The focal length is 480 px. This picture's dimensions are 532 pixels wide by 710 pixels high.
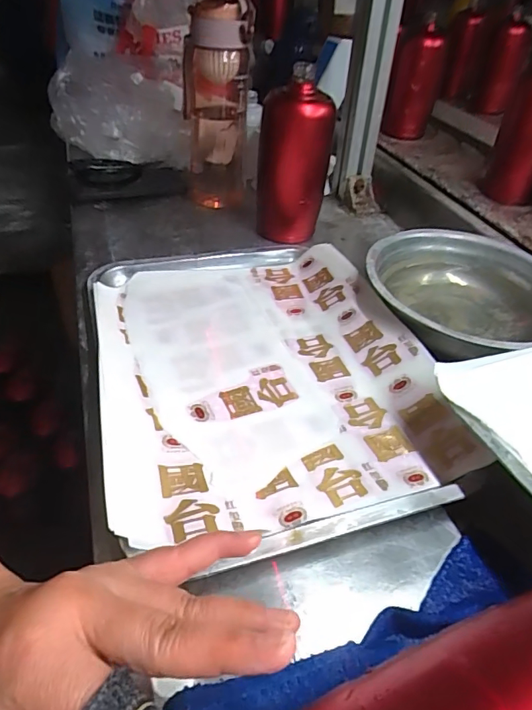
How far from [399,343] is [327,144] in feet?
0.867

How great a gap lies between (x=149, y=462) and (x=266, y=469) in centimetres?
8.1

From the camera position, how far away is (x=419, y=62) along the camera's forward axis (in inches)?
31.18

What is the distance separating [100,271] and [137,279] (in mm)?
36

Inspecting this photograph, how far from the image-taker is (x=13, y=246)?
1658 millimetres

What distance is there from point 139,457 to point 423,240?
15.41 inches

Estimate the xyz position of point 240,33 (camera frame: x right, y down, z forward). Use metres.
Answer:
(-0.029, -0.364, 0.540)

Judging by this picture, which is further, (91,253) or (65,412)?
(65,412)

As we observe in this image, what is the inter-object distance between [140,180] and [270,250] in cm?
27.7

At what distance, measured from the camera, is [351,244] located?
0.631 metres

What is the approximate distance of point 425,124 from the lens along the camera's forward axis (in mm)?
903

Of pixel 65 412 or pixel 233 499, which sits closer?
pixel 233 499

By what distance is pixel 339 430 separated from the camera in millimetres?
370

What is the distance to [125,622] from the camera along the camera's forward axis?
0.602 feet

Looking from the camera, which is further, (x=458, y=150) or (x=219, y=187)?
(x=458, y=150)

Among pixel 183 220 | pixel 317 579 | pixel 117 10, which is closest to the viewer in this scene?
pixel 317 579

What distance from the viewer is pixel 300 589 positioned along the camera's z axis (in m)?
0.284

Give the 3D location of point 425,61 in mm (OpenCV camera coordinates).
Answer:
(265, -485, 789)

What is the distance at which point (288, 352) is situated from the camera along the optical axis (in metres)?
0.436

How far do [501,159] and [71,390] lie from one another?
89.6 cm

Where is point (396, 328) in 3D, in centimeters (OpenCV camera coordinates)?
(11.8, -2.4, 43.2)

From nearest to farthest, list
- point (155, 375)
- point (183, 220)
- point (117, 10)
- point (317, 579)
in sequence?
1. point (317, 579)
2. point (155, 375)
3. point (183, 220)
4. point (117, 10)

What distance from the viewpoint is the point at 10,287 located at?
5.222 ft
